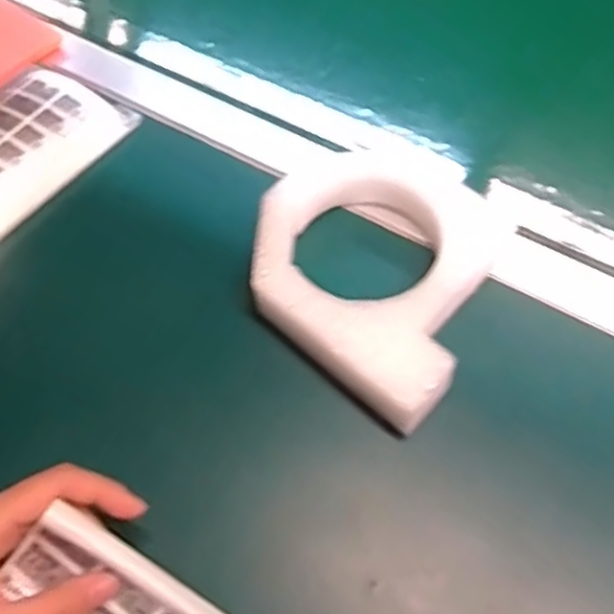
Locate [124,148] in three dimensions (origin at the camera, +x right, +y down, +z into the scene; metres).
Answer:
(-0.137, -0.122, 0.513)

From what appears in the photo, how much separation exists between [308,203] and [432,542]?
22.3cm

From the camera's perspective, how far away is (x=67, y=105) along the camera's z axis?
50.9cm

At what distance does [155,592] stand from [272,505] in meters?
0.088

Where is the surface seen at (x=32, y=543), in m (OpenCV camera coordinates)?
(-0.131, 0.110, 0.357)

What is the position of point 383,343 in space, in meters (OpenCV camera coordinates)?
(0.045, 0.018, 0.397)

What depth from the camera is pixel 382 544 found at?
1.288ft

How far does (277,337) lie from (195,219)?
0.105m

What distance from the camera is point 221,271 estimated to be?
469 millimetres

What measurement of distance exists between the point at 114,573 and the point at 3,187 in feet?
0.914

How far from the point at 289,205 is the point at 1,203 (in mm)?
203

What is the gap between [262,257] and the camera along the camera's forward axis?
42.6 centimetres

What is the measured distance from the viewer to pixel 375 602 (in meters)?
0.380

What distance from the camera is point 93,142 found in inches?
20.17

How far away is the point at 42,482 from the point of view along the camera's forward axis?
1.124 feet

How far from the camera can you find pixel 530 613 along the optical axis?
0.357 m

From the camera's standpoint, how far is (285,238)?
0.455 metres
